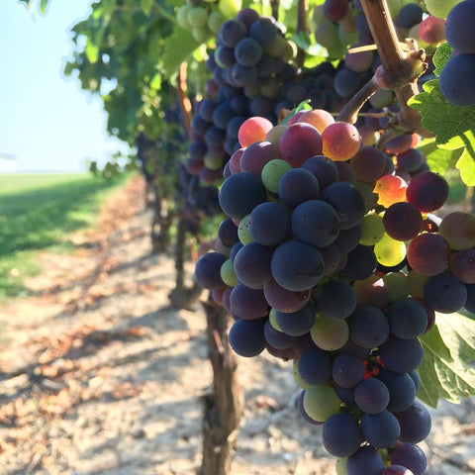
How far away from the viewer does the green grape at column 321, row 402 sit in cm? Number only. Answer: 24.0
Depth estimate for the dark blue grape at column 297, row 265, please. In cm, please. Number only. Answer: 21.2
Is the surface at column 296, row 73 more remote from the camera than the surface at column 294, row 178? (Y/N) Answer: Y
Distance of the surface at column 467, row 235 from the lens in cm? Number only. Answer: 23.2
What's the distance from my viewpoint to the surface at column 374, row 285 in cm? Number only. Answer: 24.0
